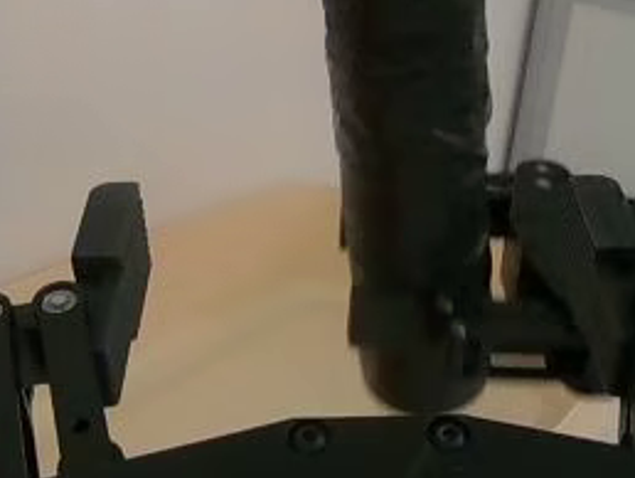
**What's the distance between the spot at (572, 97) and the spot at (30, 38)? (in centimetres)**
63 cm.

**Depth estimate for the spot at (141, 383), please. (in centimetres)**
59 cm.

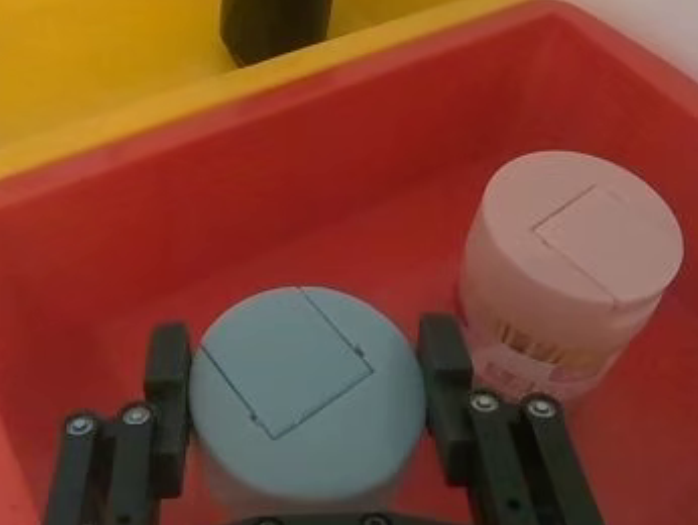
**What's the distance between the spot at (186, 49) and the blue-lidded jar near (307, 392)? (in centimetres)**
23 cm.

**Depth estimate for the spot at (156, 392), please. (in centimetres)**
16 cm.

